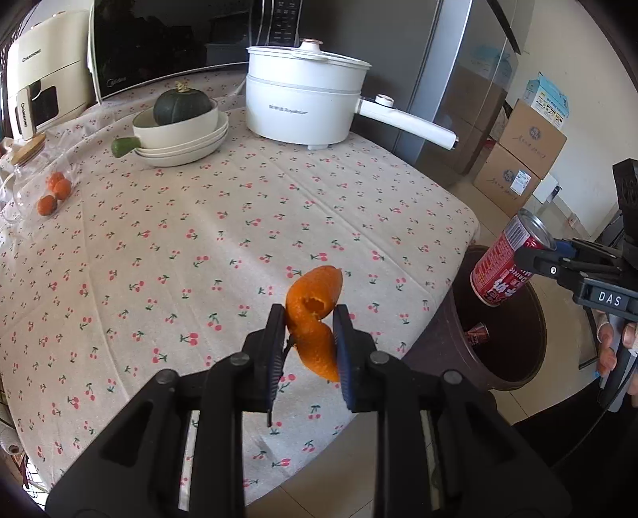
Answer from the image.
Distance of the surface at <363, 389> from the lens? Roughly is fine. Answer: Approx. 7 centimeters
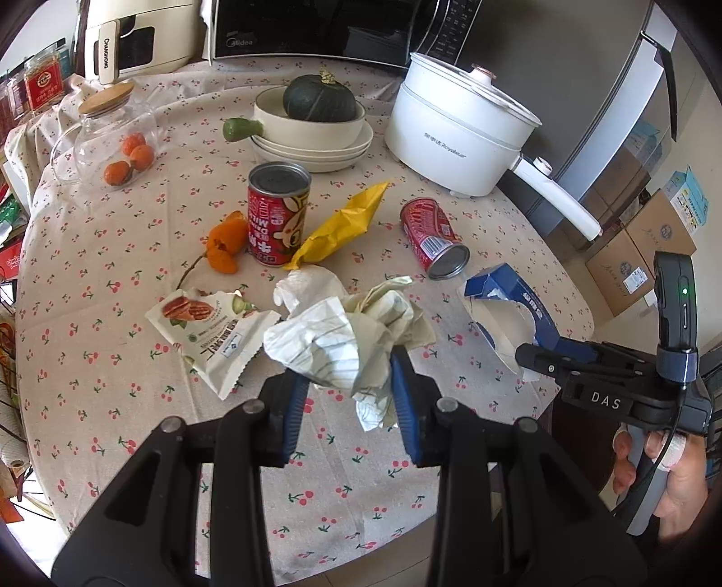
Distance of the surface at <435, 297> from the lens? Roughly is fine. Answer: Approx. 27 centimeters
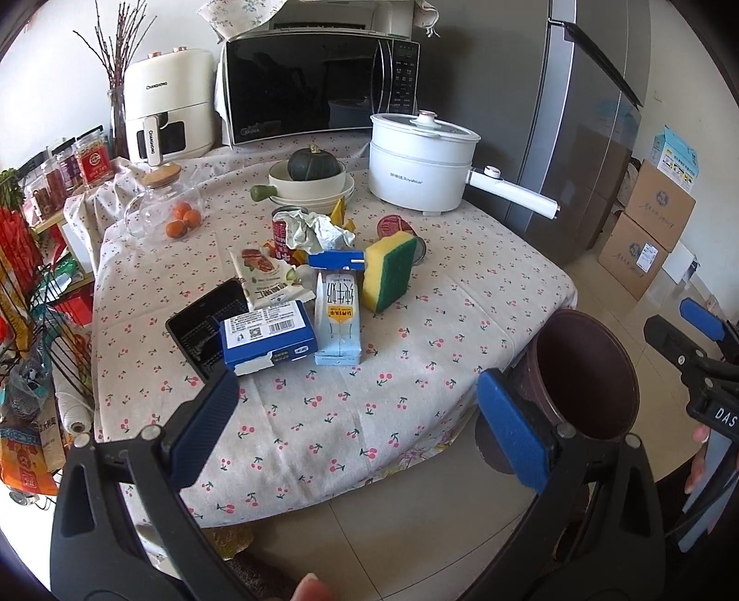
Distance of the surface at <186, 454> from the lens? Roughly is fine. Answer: Approx. 6 centimeters
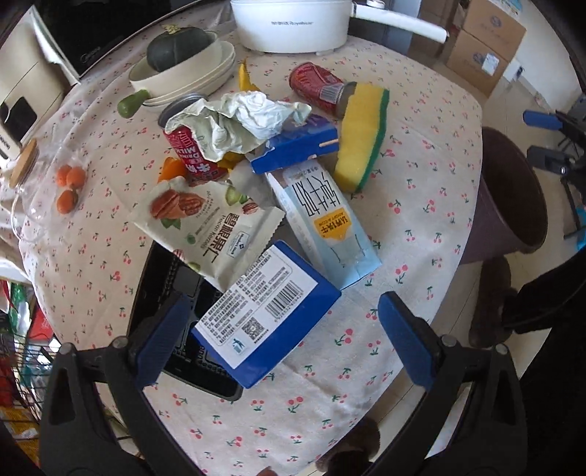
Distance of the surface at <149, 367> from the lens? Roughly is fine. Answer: Approx. 6 centimeters
